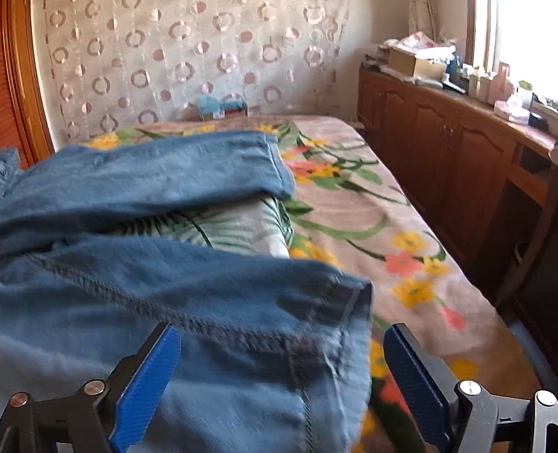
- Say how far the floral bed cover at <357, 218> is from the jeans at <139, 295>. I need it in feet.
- About 2.0 feet.
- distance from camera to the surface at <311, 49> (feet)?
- It's about 5.9 feet away.
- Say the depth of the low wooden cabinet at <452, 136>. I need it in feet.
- About 3.8 feet.
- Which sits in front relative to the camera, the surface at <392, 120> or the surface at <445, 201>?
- The surface at <445, 201> is the nearer one.
